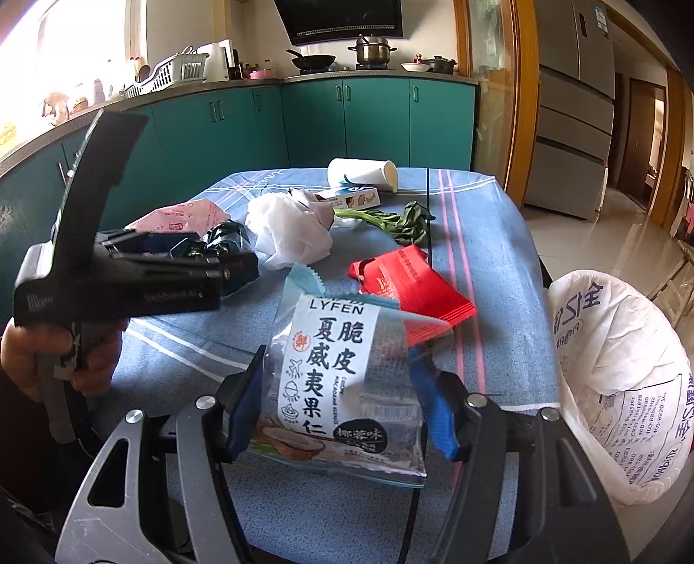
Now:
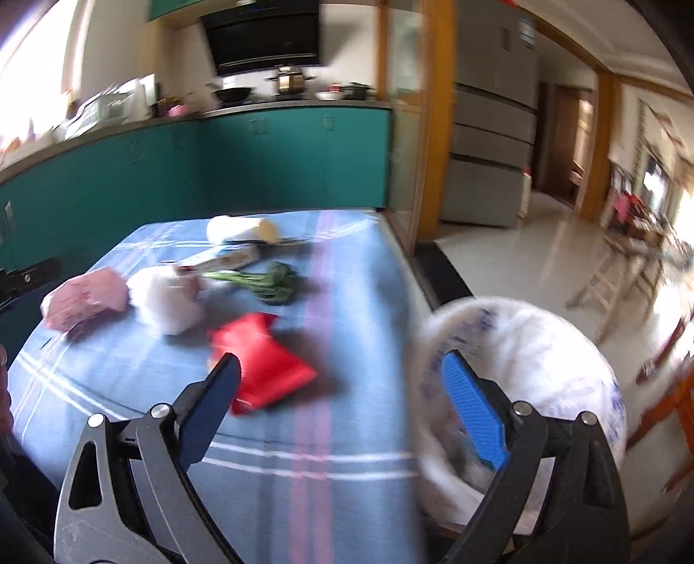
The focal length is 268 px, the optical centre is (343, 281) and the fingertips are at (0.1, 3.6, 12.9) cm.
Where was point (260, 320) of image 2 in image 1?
[416, 252]
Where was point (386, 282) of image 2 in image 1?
[518, 237]
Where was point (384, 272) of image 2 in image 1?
[514, 228]
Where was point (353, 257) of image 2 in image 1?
[481, 211]
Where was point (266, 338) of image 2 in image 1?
[426, 270]
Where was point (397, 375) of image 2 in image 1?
[547, 328]
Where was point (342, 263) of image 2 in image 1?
[469, 216]
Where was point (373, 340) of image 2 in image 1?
[519, 290]
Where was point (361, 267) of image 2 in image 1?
[491, 221]
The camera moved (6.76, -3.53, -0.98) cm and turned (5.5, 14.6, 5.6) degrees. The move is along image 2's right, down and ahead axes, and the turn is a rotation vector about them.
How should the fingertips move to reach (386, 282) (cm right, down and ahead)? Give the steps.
Same point in image 1: (518, 237)
Lens distortion: too large to triangulate
Estimated depth ≈ 28.5 cm
Right of the camera = (x − centre x) × depth / focal length = (386 − 343) × 28.5 / 268 = 4.6 cm
Down from the camera = (y − centre y) × depth / focal length = (282 − 281) × 28.5 / 268 = 0.1 cm
From the fingertips = (right, down, depth) − fingertips = (4.6, 0.1, 28.5) − (0.1, 3.6, 12.9) = (4.5, -3.5, 15.6) cm
Between the fingers? no
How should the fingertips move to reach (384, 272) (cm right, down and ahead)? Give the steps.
Same point in image 1: (514, 228)
Lens distortion: too large to triangulate
Estimated depth ≈ 29.7 cm
Right of the camera = (x − centre x) × depth / focal length = (384 − 343) × 29.7 / 268 = 4.5 cm
Down from the camera = (y − centre y) × depth / focal length = (272 − 281) × 29.7 / 268 = -1.0 cm
From the fingertips = (right, down, depth) − fingertips = (4.5, -1.0, 29.7) − (0.1, 3.6, 12.9) = (4.4, -4.6, 16.8) cm
Between the fingers? no
